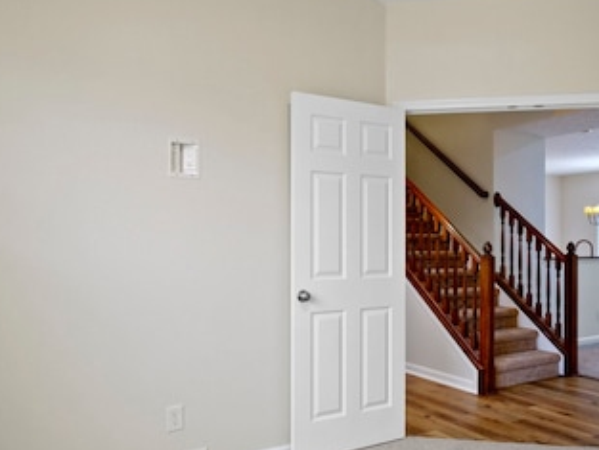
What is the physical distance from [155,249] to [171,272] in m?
0.14

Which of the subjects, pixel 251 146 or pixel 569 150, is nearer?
pixel 251 146

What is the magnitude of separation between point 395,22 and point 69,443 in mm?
2879

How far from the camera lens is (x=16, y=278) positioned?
2804 mm

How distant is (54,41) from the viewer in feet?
9.53

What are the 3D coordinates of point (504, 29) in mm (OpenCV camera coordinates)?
(1228, -1170, 3525)

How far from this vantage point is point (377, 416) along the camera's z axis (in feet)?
11.8

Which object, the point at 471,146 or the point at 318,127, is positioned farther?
the point at 471,146

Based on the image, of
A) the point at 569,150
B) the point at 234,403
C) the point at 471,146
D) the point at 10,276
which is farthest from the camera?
the point at 569,150

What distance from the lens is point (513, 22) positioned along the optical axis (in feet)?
11.5

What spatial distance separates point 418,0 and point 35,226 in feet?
8.08

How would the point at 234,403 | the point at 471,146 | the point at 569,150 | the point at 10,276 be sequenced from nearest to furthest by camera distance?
1. the point at 10,276
2. the point at 234,403
3. the point at 471,146
4. the point at 569,150

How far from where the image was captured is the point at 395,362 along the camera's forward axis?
145 inches

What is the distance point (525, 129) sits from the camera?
6364 millimetres

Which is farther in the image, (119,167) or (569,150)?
(569,150)

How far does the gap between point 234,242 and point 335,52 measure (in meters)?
1.28

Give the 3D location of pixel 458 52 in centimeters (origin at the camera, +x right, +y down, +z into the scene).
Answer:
(97, -105, 362)

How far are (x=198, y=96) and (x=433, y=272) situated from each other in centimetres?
302

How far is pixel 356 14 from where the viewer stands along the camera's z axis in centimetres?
370

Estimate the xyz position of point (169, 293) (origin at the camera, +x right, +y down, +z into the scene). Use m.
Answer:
(-0.61, 0.34, 3.12)

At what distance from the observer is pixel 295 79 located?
350 cm

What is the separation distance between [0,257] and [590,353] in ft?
18.6

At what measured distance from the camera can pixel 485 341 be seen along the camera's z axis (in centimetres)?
484
